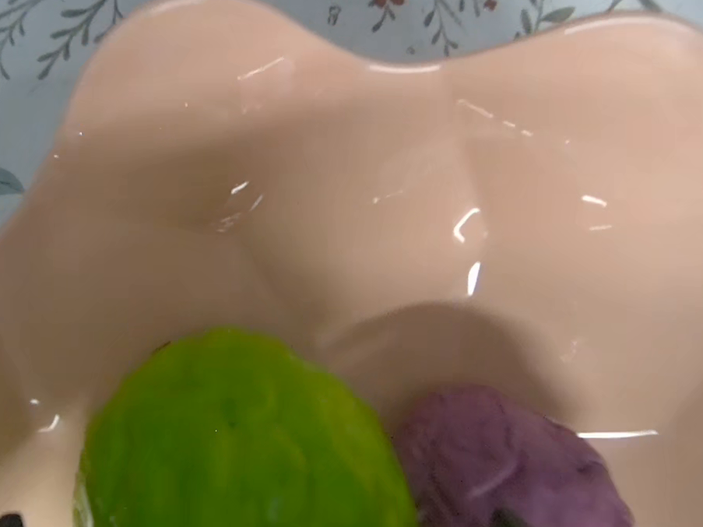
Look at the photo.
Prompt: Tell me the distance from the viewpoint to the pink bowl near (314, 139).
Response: Somewhere near 11.7 cm.

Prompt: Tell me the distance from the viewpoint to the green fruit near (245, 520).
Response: Somewhere near 8.2 cm.

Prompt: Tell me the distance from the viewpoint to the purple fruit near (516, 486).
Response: Somewhere near 11.8 cm.

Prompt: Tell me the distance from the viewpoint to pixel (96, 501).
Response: Somewhere near 9.1 cm.

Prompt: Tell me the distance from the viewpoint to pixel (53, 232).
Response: Somewhere near 9.8 cm.

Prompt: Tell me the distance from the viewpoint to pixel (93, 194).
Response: Somewhere near 9.9 cm.

